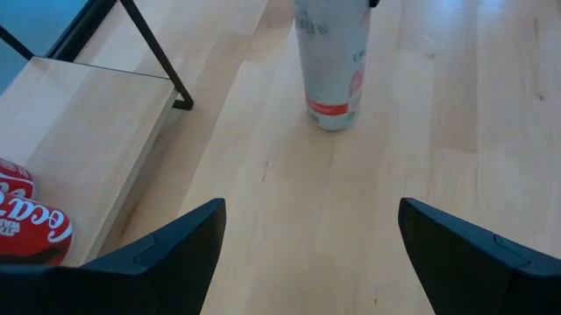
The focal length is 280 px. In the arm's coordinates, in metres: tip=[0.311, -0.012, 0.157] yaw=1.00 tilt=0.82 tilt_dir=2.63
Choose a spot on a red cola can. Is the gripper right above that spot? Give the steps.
Red cola can: at (25, 218)
Going straight down, the gripper lands at: (307, 265)
Gap right in the picture ~ -0.199 m
Gap up in the picture ~ 0.021 m
Picture right, in the arm's axes = (cos(yaw), sin(yaw)) = (cos(1.00), sin(1.00)) = (0.540, 0.841)
Picture up, in the arm's axes = (-sin(yaw), cos(yaw)) = (-0.841, 0.540)
Move = gap right * picture right + gap up * picture up = -0.199 * (0.540, 0.841) + 0.021 * (-0.841, 0.540) = (-0.125, -0.156) m
New position = tip + move = (0.311, -0.012) + (-0.125, -0.156) = (0.186, -0.168) m
Distance to move = sqrt((-0.125)**2 + (-0.156)**2) = 0.200 m
Lined up (within 0.02 m)? 0.200 >= 0.02, so no
